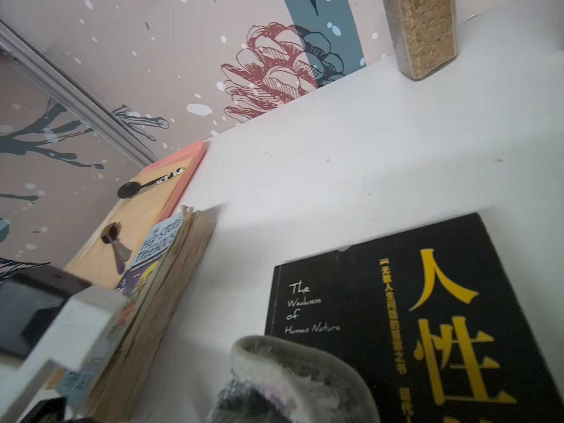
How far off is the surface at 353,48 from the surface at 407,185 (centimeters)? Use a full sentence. The segment joining the surface at 407,185 and the surface at 353,48 has a length of 27.8 cm.
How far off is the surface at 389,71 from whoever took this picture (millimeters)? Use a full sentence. Relative to the camera, the surface at 389,71 sits at a depth of 313 mm.
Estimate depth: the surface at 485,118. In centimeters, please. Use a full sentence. The surface at 485,118 appears at a camera distance of 16.9 cm.
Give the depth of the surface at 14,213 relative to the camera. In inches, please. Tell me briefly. The surface at 14,213 is at a depth of 19.7 in.
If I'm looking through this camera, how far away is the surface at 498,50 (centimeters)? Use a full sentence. From where the picture was taken, the surface at 498,50 is about 21.3 cm away.
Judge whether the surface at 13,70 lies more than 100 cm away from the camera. no
